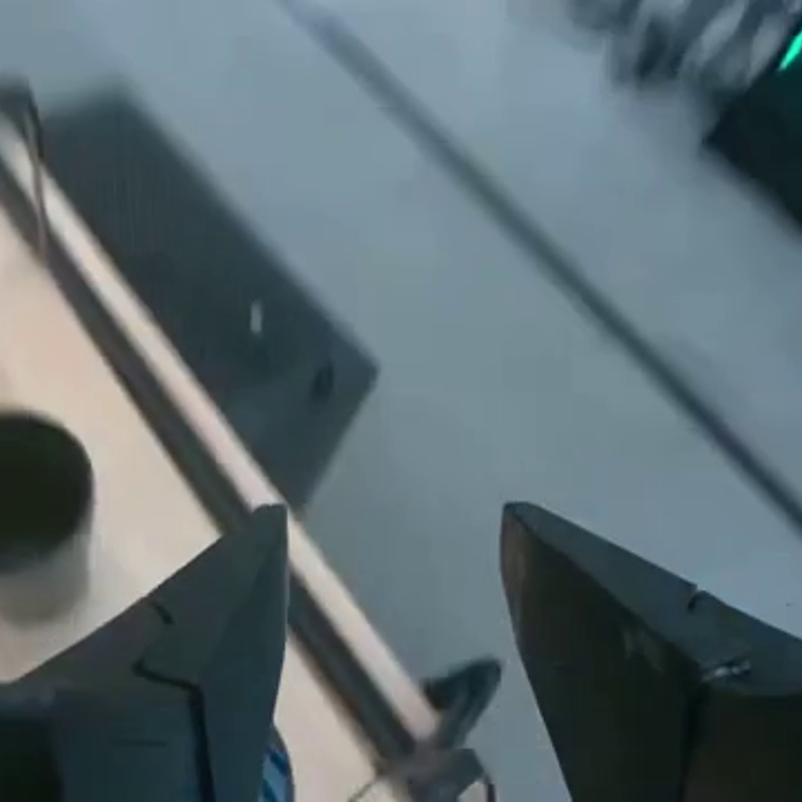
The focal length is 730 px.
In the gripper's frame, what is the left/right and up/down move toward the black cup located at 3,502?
Left by 180 mm, down by 125 mm.
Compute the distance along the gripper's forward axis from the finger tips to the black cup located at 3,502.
About 240 mm.
